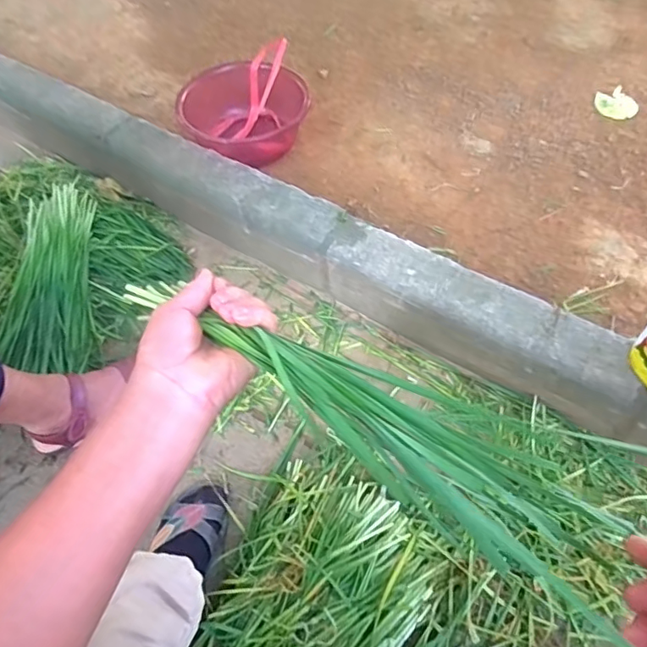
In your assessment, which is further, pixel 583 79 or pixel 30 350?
pixel 583 79

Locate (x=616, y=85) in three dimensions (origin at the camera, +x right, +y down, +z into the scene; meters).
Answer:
(0.610, -0.495, 1.143)

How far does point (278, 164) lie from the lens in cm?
107.3

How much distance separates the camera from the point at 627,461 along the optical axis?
79.5 cm

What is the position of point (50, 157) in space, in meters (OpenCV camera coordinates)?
(-0.586, -0.355, 1.177)

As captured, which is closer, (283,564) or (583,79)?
(283,564)

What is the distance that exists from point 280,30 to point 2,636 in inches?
54.51

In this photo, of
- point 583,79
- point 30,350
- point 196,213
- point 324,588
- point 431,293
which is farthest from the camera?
point 583,79

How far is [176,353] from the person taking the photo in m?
0.346

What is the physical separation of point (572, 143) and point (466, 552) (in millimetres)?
788

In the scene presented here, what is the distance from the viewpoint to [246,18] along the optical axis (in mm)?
1376

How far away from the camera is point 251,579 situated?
0.709 m

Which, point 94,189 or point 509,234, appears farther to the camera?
point 94,189

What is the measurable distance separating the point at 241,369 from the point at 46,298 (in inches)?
28.94

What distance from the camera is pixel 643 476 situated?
78.6 cm

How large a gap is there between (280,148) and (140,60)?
1.626 feet

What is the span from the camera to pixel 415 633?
27.20 inches

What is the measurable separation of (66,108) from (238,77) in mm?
347

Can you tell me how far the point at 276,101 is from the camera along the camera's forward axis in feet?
3.631

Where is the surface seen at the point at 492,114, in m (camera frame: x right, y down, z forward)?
(0.343, -0.424, 1.115)

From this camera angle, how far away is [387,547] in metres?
0.713

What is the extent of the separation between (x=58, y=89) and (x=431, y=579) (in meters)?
1.108

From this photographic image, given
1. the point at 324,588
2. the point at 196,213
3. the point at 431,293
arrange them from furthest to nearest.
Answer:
the point at 196,213, the point at 431,293, the point at 324,588
